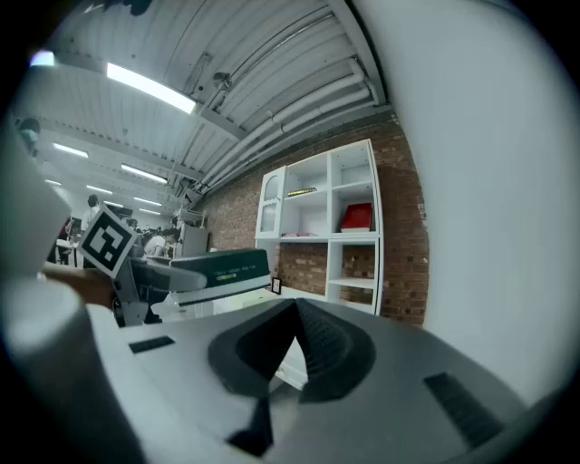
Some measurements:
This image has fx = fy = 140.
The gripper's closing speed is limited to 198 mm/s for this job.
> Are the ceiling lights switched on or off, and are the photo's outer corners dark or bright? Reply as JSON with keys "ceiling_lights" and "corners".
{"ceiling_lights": "on", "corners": "dark"}
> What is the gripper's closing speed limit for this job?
198 mm/s
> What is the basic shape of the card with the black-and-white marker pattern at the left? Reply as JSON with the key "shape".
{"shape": "square"}
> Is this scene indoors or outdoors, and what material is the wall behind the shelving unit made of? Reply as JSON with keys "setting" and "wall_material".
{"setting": "indoors", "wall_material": "brick"}
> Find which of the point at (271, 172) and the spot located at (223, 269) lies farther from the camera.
point at (271, 172)
